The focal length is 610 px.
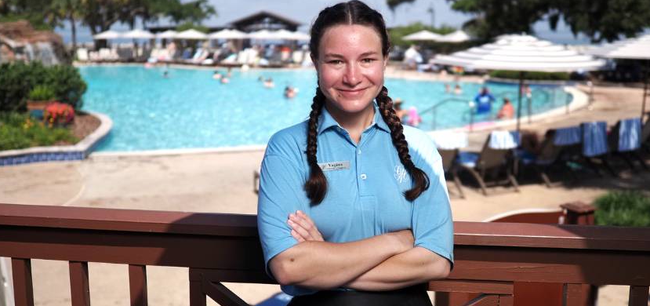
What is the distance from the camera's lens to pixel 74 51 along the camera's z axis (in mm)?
40519

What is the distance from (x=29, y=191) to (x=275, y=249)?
856 cm

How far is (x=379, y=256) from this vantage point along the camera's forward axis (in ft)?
5.35

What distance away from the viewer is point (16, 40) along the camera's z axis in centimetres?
2372

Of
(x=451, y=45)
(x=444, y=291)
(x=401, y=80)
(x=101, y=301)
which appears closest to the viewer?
(x=444, y=291)

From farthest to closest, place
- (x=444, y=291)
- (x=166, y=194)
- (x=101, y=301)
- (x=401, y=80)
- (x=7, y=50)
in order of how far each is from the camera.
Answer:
(x=401, y=80) → (x=7, y=50) → (x=166, y=194) → (x=101, y=301) → (x=444, y=291)

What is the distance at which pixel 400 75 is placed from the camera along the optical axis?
2908 centimetres

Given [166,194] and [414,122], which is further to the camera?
[414,122]

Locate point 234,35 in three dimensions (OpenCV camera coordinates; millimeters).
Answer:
(-6098, -7860, 41233)

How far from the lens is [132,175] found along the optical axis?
10.0 m

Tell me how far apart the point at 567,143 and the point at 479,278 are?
8.09 metres

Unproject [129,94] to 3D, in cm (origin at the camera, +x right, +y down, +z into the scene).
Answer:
(-818, -245, 2577)

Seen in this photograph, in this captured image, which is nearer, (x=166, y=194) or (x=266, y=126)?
(x=166, y=194)

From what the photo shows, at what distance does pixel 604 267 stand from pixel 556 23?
106 ft

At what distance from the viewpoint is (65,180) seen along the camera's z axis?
32.1 ft

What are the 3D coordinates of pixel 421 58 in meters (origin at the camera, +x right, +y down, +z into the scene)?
(5.24, -5.13, 33.41)

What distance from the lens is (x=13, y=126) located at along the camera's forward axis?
1272cm

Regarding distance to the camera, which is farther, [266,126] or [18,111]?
[266,126]

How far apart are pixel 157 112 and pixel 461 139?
14.9m

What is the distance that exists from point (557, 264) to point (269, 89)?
25.5 metres

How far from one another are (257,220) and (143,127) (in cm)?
1777

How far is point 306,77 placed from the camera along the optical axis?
3190cm

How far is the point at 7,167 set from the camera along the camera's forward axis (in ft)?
35.0
